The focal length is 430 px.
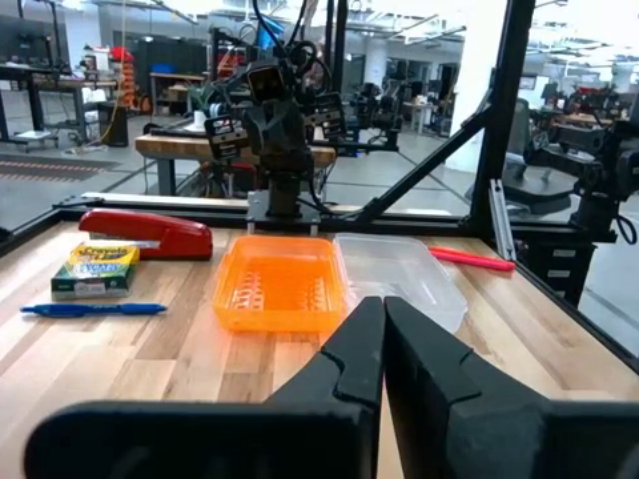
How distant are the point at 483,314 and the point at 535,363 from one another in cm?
10.1

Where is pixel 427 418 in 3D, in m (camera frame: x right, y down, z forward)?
(0.017, 0.028, 0.066)

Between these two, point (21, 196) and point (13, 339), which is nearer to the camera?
point (13, 339)

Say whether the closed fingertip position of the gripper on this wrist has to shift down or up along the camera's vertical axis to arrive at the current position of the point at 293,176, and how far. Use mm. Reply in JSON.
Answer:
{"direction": "up", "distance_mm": 128}

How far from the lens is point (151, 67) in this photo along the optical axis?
5.070 metres

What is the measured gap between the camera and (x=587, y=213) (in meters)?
0.799

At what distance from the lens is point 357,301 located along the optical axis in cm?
51.3

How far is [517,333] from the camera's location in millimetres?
476

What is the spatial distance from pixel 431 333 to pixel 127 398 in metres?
0.344

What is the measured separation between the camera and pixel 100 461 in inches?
1.44

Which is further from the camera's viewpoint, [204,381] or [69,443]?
[204,381]

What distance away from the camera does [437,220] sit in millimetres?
814

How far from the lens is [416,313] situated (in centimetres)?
9.2

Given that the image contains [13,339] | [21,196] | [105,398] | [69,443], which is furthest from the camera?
[21,196]

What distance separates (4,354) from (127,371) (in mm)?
115

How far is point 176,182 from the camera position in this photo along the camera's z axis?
2003 mm

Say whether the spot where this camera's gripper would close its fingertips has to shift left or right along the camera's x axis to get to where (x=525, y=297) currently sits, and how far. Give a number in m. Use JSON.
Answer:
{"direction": "right", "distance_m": 0.261}

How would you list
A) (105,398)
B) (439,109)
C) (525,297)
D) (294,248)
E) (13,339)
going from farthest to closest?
(439,109), (294,248), (525,297), (13,339), (105,398)

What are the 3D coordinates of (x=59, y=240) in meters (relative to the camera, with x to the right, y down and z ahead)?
(-0.382, 0.001, 0.659)

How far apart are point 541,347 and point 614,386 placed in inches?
2.99

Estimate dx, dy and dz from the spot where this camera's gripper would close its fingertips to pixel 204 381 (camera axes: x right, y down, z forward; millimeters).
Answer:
(-117, 103, 272)

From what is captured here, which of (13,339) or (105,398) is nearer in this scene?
(105,398)

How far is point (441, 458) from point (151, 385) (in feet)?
1.186

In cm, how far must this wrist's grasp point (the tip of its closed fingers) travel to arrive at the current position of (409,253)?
58.9

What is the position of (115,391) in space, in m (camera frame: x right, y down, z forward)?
(-0.166, 0.125, 0.362)

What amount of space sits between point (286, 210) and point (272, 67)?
24.7cm

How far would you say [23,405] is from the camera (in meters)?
0.344
